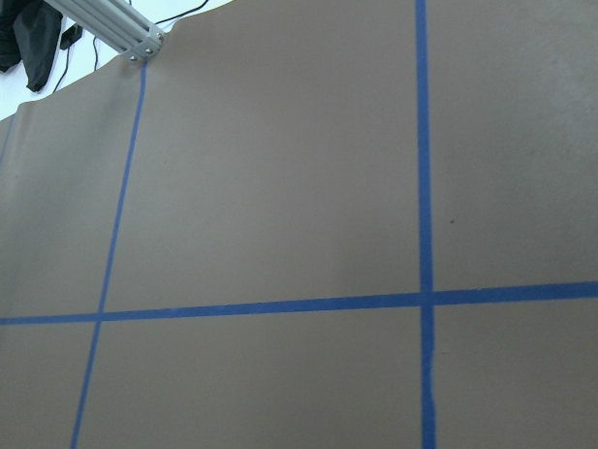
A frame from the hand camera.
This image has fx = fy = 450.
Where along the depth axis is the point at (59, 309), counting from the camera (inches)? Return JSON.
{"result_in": 23.1}
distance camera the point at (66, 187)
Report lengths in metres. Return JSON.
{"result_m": 0.672}
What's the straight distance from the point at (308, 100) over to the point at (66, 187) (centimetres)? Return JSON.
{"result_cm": 42.3}
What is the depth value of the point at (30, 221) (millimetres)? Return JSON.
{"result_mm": 701}
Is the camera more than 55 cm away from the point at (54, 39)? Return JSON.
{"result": true}
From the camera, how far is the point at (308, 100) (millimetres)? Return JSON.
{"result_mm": 460}
